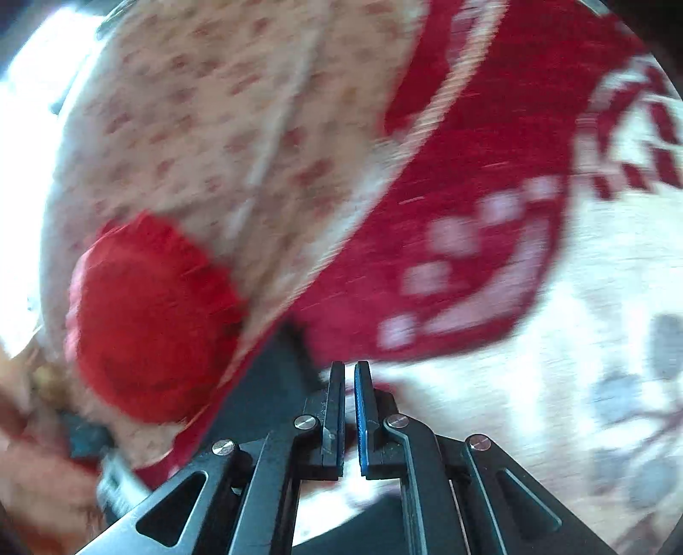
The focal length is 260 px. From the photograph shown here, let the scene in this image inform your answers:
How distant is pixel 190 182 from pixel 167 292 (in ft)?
0.495

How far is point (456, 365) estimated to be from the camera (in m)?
0.103

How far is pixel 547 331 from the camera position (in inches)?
3.17

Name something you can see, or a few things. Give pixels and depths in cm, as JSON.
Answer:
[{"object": "pants", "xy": [273, 384], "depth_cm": 18.3}]

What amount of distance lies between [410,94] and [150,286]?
1.158 feet

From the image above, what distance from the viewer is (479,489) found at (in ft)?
0.158

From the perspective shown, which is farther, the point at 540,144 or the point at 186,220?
the point at 186,220

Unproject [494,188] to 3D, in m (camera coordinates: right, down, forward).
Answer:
(0.078, -0.059, 0.110)

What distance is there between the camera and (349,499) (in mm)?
112

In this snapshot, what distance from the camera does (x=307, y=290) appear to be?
198 millimetres

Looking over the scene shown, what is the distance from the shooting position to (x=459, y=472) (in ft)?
0.199

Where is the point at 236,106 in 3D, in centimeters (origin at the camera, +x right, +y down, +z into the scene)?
(-13.6, -25.1, 24.8)

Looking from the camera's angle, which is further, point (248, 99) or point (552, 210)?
point (248, 99)

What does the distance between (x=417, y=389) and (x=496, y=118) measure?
16.4 centimetres

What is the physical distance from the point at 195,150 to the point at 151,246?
0.472ft

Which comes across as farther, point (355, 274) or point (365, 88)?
point (365, 88)

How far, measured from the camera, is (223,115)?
0.254 metres

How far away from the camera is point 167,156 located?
0.912 ft
